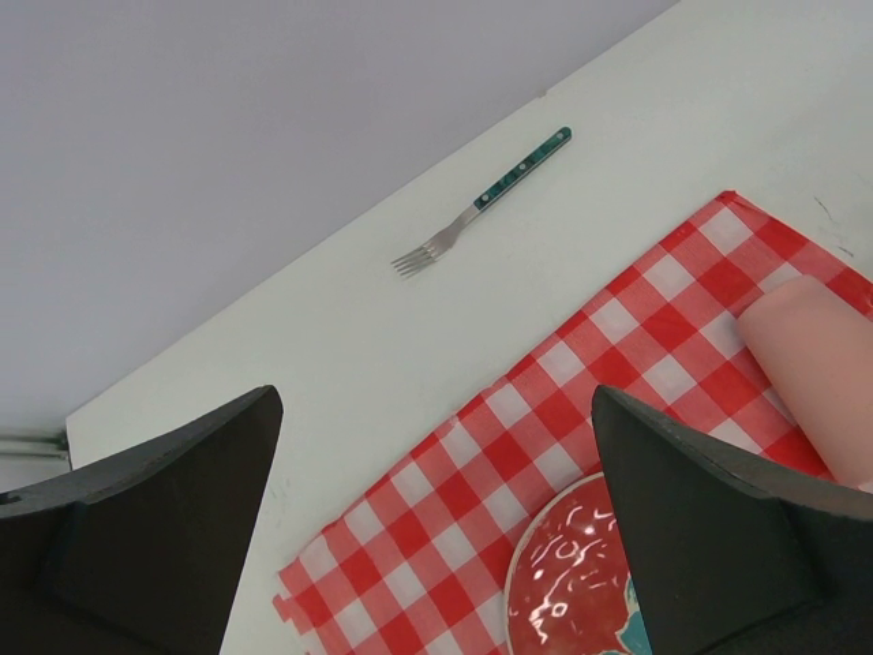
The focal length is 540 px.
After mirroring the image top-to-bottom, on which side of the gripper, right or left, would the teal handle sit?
Right.
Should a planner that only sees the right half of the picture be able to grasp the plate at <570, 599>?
Yes.
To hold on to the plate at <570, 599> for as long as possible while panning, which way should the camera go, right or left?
Right.
